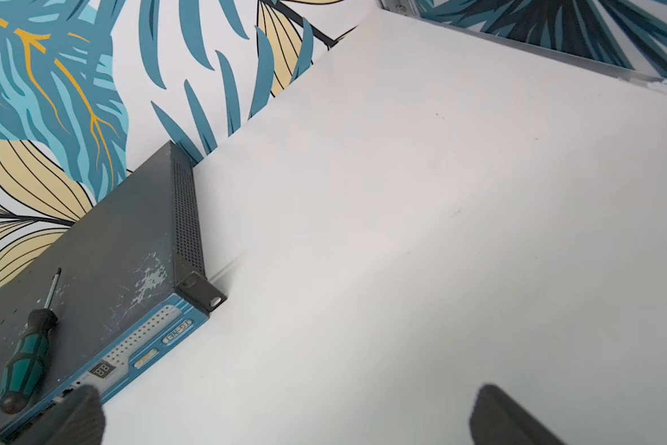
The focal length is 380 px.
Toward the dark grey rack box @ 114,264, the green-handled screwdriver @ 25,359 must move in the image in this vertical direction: up.
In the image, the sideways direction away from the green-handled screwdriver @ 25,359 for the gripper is right.
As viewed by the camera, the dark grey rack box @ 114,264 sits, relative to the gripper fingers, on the left.
